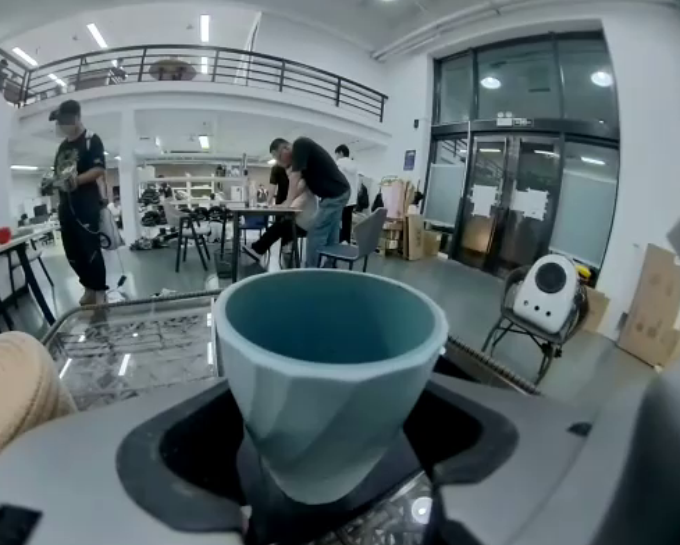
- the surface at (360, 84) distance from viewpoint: 3.90 m
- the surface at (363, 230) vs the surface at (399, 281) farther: the surface at (399, 281)
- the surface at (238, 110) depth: 2.84 m
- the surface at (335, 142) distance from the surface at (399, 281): 4.02 m
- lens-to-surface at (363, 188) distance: 5.07 m
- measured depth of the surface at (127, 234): 2.34 m
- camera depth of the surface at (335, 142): 4.69 m
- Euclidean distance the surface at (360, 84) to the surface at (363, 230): 4.69 m
